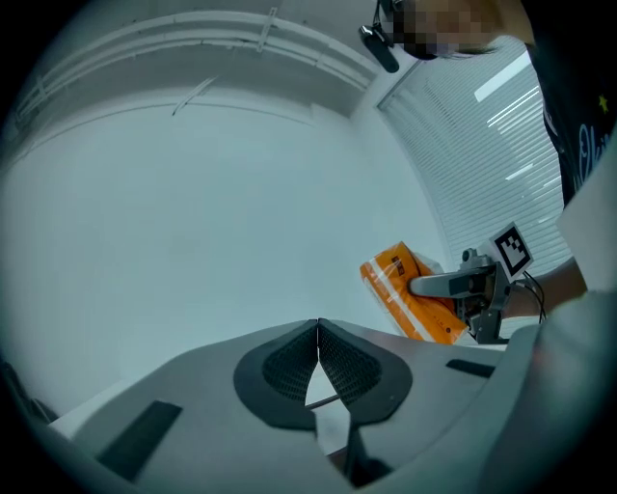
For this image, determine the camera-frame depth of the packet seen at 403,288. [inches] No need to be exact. 6 inches
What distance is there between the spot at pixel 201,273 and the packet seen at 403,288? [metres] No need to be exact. 0.49 metres
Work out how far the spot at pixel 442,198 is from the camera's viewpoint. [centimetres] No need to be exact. 56 centimetres
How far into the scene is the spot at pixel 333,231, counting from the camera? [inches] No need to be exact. 24 inches
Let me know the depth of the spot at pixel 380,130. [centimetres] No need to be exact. 83 centimetres
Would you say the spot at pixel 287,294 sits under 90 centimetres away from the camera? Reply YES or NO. YES
